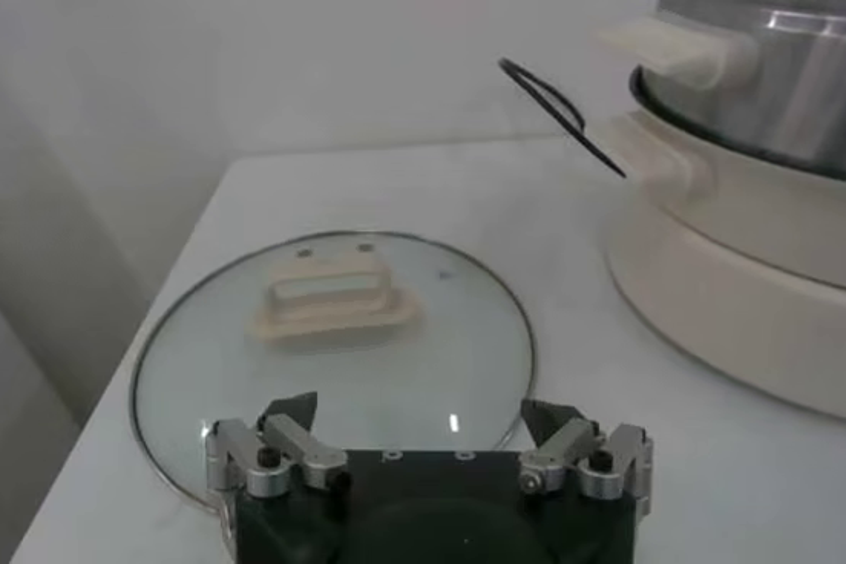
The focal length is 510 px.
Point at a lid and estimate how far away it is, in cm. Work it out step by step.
Pixel: (376, 319)
Edges: (131, 393), (526, 318)
Apparent size = √((526 - 131)² + (393 - 318)²) = 402 px
Actual size ≈ 28.4 cm
Depth = focal length · actual size / apparent size = 510 · 28.4 / 402 = 36.0 cm
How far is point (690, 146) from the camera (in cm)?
28.3
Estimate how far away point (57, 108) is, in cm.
59.2
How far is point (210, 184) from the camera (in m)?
0.656
